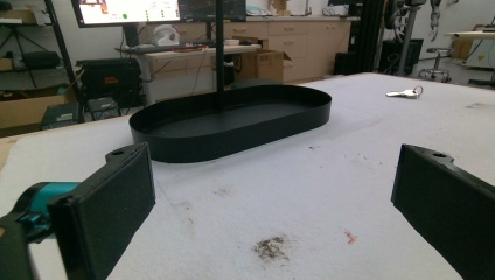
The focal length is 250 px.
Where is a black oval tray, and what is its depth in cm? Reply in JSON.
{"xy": [234, 119], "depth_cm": 38.8}
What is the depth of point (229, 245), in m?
0.169
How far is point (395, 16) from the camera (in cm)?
299.5
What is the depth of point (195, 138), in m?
0.261
